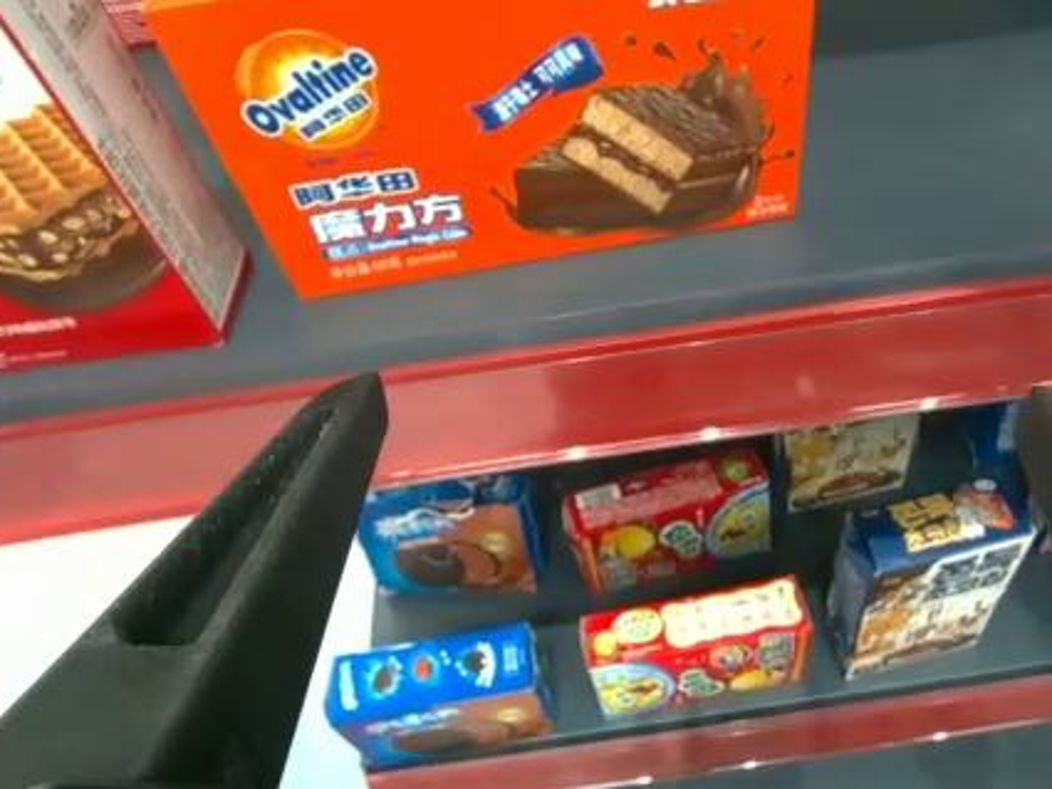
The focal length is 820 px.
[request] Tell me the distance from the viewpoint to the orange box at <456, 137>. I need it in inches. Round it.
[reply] 8
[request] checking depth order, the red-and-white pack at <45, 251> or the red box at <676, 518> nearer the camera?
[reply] red-and-white pack
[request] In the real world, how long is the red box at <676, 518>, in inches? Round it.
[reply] 5
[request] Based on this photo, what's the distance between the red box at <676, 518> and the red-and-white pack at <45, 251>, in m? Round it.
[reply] 0.40
